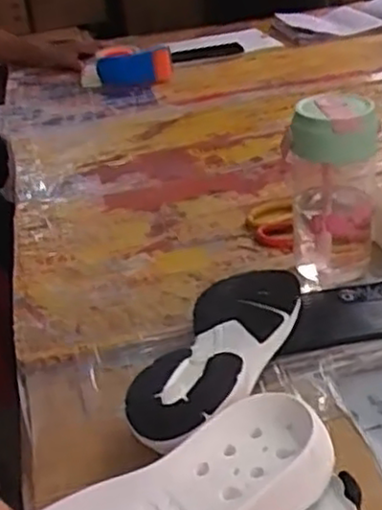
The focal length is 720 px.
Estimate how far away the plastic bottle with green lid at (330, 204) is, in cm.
74.5
